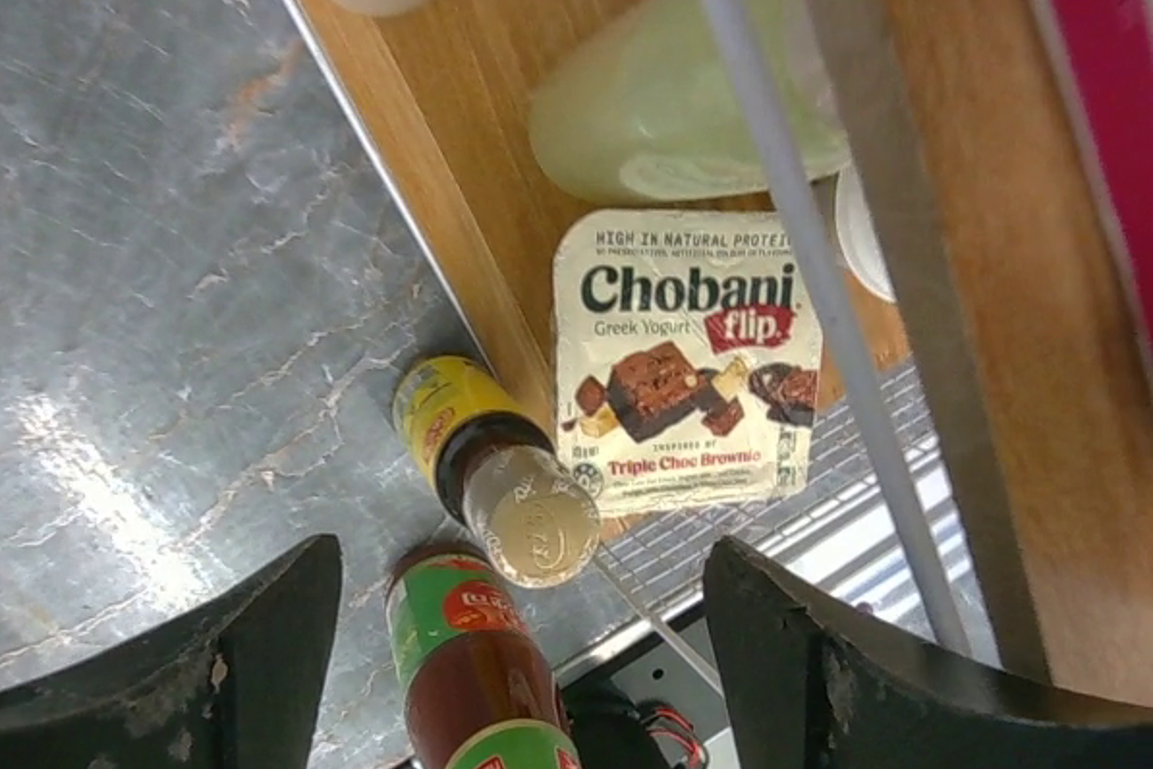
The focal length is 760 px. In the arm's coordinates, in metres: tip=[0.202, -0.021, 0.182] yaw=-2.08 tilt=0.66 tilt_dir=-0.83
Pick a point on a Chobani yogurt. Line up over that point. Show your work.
Chobani yogurt: at (686, 356)
Going straight down, the gripper lands at: (492, 512)
Error right in the image ≈ 0.092 m
Error up in the image ≈ 0.022 m
Image right, in the arm's axes = (cos(yaw), sin(yaw)) = (cos(-2.08), sin(-2.08)) = (-0.487, -0.873)
Image up, in the arm's axes = (-sin(yaw), cos(yaw)) = (0.873, -0.487)
Move = error right × image right + error up × image up = 0.092 × (-0.487, -0.873) + 0.022 × (0.873, -0.487) = (-0.026, -0.091) m
Target = tip + move = (0.202, -0.021) + (-0.026, -0.091) = (0.176, -0.112) m
Length of the move = √((-0.026)² + (-0.091)²) = 0.095 m
Already lined up (within 0.02 m)? 0.095 ≥ 0.02, so no
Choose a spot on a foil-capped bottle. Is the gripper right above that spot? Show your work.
Foil-capped bottle: at (506, 497)
Going straight down, the gripper lands at: (492, 512)
Error right in the image ≈ 0.004 m
Error up in the image ≈ 0.003 m
Image right, in the arm's axes = (cos(yaw), sin(yaw)) = (cos(-2.08), sin(-2.08)) = (-0.487, -0.873)
Image up, in the arm's axes = (-sin(yaw), cos(yaw)) = (0.873, -0.487)
Move = error right × image right + error up × image up = 0.004 × (-0.487, -0.873) + 0.003 × (0.873, -0.487) = (0.001, -0.005) m
Target = tip + move = (0.202, -0.021) + (0.001, -0.005) = (0.203, -0.026) m
Length of the move = √(0.001² + (-0.005)²) = 0.005 m
Lined up (within 0.02 m)? 0.005 < 0.02, so yes
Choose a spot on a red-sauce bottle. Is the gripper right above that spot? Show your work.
Red-sauce bottle: at (499, 752)
Going straight down, the gripper lands at: (492, 512)
Error right in the image ≈ 0.004 m
Error up in the image ≈ -0.077 m
Image right, in the arm's axes = (cos(yaw), sin(yaw)) = (cos(-2.08), sin(-2.08)) = (-0.487, -0.873)
Image up, in the arm's axes = (-sin(yaw), cos(yaw)) = (0.873, -0.487)
Move = error right × image right + error up × image up = 0.004 × (-0.487, -0.873) + (-0.077) × (0.873, -0.487) = (-0.069, 0.034) m
Target = tip + move = (0.202, -0.021) + (-0.069, 0.034) = (0.133, 0.013) m
Length of the move = √((-0.069)² + 0.034²) = 0.077 m
Lined up (within 0.02 m)? 0.077 ≥ 0.02, so no
